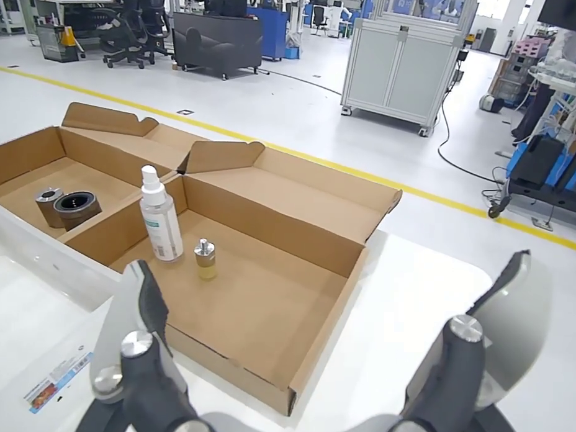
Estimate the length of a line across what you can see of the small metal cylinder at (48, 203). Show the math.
Real size ≈ 5.7 cm
Edge pixels: (48, 188), (49, 226)
Apparent size = √((49 − 48)² + (226 − 188)²) = 38 px
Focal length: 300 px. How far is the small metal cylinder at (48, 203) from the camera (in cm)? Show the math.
Distance from the camera = focal length × real size ÷ apparent size = 300 × 5.7 ÷ 38 = 45.0 cm
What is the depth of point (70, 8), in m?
2.976
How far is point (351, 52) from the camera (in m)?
2.411
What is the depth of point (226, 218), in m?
0.485
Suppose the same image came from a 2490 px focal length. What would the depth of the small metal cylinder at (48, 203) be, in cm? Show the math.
Distance from the camera = focal length × real size ÷ apparent size = 2490 × 5.7 ÷ 38 = 373.5 cm
